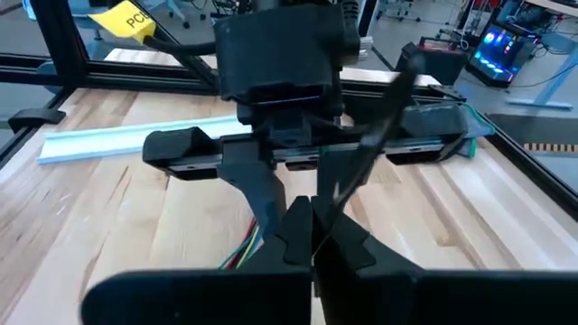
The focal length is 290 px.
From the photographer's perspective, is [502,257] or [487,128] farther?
[487,128]

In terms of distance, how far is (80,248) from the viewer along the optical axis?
0.897 ft

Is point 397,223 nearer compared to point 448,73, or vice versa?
point 397,223

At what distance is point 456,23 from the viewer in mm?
3740

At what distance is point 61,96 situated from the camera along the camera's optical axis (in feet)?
1.535

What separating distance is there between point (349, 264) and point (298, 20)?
0.101m

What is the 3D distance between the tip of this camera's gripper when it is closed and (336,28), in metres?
0.075

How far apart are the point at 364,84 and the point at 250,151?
0.503m

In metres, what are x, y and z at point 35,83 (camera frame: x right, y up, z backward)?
(-0.421, 0.133, -0.487)

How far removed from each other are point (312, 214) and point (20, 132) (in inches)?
18.89

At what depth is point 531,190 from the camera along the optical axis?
0.434 meters

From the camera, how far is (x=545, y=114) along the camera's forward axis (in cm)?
269.4

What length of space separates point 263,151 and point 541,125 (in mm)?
3231

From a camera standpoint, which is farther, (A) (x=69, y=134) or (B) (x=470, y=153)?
(B) (x=470, y=153)

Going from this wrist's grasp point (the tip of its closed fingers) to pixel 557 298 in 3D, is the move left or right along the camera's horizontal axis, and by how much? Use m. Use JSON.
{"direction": "right", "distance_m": 0.023}

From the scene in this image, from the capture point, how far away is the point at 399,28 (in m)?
3.993

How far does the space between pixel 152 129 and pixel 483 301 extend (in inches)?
17.83

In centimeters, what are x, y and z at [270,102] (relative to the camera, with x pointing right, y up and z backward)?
(-0.8, 3.1, -15.2)

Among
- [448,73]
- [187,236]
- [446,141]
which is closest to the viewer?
[446,141]

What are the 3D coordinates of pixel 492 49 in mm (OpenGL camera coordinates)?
(2238, 1235, -3145)

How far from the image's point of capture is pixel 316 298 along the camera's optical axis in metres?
0.266

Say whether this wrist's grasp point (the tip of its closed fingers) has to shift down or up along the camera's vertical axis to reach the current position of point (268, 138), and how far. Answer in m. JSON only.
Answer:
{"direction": "up", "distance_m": 0.033}

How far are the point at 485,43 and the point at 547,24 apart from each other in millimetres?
517

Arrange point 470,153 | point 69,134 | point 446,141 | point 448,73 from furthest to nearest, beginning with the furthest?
point 448,73 > point 470,153 > point 69,134 > point 446,141

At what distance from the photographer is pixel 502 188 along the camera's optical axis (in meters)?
0.431

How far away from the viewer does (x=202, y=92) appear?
1.712 ft

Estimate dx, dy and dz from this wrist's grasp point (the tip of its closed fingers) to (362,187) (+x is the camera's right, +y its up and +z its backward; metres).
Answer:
(0.091, -0.014, -0.282)
